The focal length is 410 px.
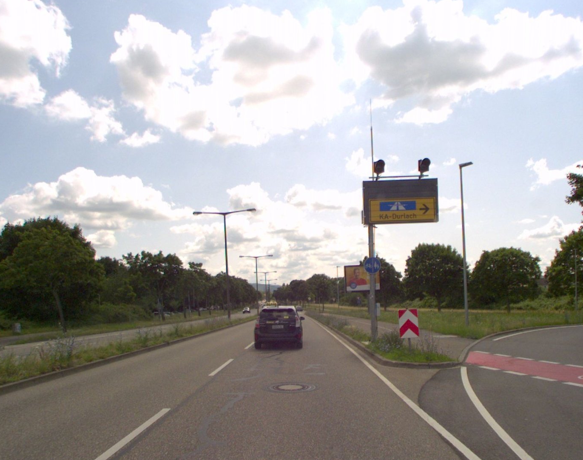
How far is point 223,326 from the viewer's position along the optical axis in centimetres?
2986

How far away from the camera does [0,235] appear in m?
45.0

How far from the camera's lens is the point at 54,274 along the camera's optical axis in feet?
115

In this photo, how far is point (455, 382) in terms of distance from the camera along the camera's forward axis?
782cm

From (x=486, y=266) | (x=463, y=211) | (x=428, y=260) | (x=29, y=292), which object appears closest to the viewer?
(x=463, y=211)

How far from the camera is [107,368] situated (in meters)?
10.5

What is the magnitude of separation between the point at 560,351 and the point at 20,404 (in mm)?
15203

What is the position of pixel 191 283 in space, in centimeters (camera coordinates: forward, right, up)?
(7008, -1718, -926)

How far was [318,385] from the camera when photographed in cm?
753

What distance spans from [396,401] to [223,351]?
8.97m

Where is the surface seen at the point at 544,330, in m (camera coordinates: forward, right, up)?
(22.62, 14.26, -5.60)

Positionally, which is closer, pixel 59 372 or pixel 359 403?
pixel 359 403

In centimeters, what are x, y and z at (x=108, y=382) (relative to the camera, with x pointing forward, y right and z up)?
(838, -391, -320)

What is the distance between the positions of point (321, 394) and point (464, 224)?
57.9 feet

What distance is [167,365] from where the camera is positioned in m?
10.8

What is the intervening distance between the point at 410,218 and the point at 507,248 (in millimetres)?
57599

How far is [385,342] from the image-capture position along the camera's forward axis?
11.7 meters

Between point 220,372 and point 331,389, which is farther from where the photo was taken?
point 220,372

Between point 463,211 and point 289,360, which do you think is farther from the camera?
point 463,211

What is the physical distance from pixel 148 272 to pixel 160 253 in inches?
146

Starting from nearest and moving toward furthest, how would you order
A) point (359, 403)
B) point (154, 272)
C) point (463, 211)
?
1. point (359, 403)
2. point (463, 211)
3. point (154, 272)

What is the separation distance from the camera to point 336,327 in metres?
24.9

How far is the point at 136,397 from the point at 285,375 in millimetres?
3331
